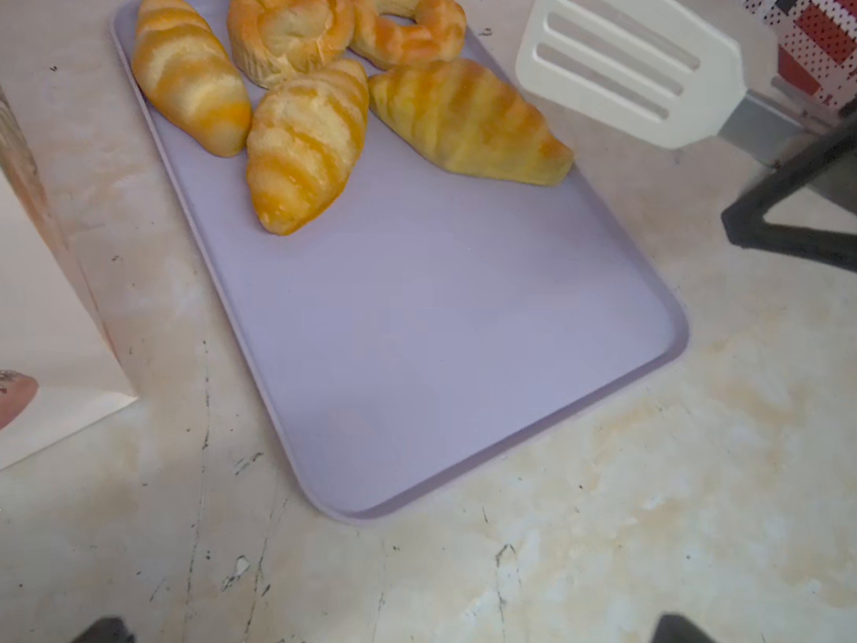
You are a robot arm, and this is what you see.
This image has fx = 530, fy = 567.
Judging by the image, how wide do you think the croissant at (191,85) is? 5.5 cm
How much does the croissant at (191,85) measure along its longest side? 11.8 cm
